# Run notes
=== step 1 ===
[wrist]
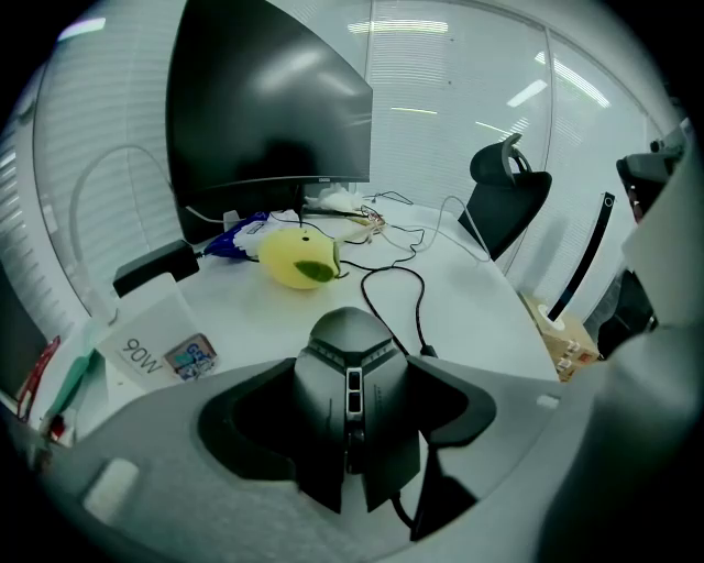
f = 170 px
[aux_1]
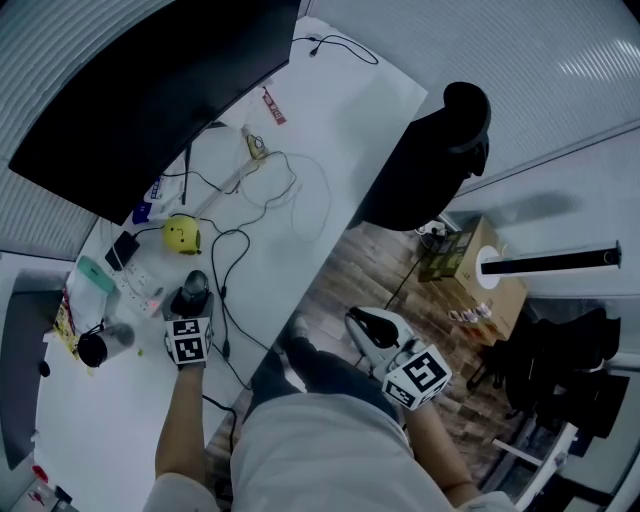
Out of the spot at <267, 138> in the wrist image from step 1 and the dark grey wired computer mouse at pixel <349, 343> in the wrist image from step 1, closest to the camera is the dark grey wired computer mouse at pixel <349, 343> in the wrist image from step 1.
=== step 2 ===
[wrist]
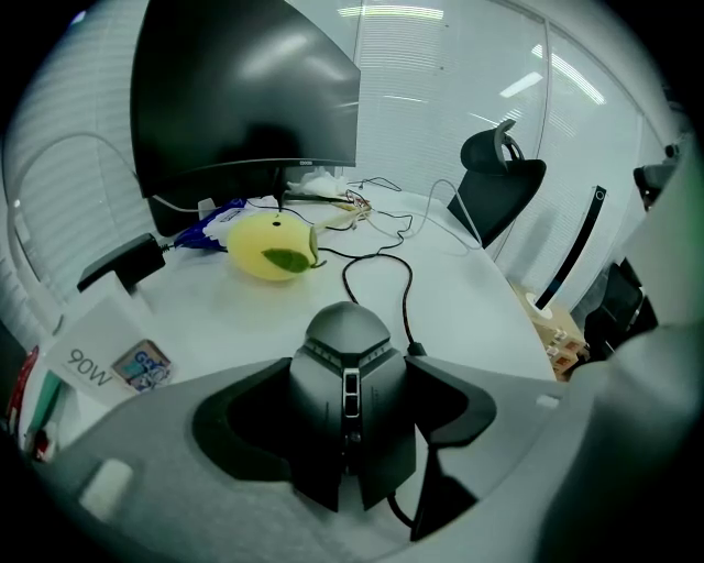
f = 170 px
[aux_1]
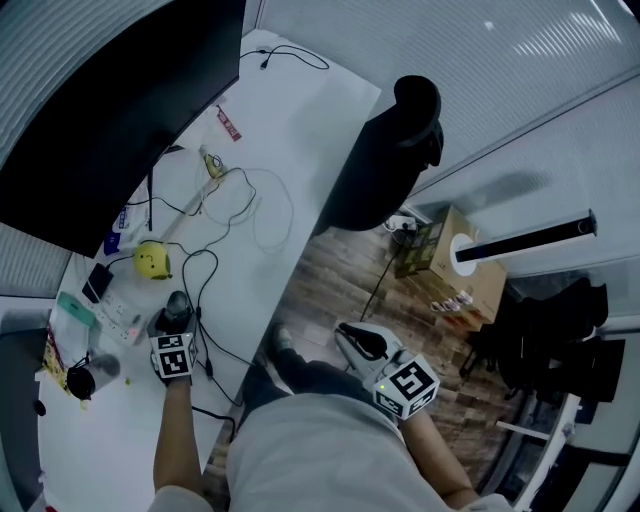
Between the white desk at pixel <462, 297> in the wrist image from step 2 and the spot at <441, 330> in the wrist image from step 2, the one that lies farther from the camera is the white desk at pixel <462, 297> in the wrist image from step 2.
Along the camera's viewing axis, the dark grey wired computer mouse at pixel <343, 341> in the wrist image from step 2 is 10.3 cm out.
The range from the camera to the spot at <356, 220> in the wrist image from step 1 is 46.2 cm.
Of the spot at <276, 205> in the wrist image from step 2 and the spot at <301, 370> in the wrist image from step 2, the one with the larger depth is the spot at <276, 205> in the wrist image from step 2.
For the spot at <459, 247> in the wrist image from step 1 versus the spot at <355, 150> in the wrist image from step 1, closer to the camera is the spot at <459, 247> in the wrist image from step 1.
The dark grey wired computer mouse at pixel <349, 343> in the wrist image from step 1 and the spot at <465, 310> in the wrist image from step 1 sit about 17.0 cm from each other.
